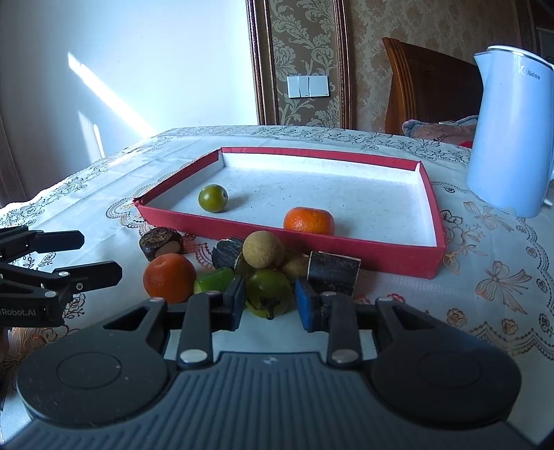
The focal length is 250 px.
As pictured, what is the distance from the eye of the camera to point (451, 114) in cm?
106.7

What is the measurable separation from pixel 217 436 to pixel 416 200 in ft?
1.056

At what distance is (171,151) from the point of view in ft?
1.903

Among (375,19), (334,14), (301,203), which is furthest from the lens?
(375,19)

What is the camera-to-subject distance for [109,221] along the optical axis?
316 mm

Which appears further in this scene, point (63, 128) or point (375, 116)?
point (375, 116)

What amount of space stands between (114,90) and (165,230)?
37.06 inches

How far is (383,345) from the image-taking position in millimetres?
66

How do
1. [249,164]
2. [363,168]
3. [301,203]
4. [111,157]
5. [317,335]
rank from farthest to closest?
[111,157] > [249,164] > [363,168] > [301,203] > [317,335]

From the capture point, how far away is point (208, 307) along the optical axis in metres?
0.083

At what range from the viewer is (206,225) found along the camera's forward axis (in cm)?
24.5

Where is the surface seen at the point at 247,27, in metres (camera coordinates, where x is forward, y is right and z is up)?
(0.781, -0.083, 0.731)

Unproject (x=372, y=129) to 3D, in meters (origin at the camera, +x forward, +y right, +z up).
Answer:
(1.151, 0.509, 0.442)

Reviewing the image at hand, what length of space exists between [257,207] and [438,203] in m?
0.233

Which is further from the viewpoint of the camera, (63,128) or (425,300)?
(63,128)

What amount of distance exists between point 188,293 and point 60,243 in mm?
140

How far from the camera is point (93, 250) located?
258 mm

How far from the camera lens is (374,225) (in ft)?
0.824

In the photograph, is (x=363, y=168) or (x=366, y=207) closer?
(x=366, y=207)

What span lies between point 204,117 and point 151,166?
55.6cm

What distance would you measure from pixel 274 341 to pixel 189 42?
104.3 centimetres

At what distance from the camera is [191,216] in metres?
0.245

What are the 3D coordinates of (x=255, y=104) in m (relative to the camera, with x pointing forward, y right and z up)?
(0.928, -0.054, 0.445)
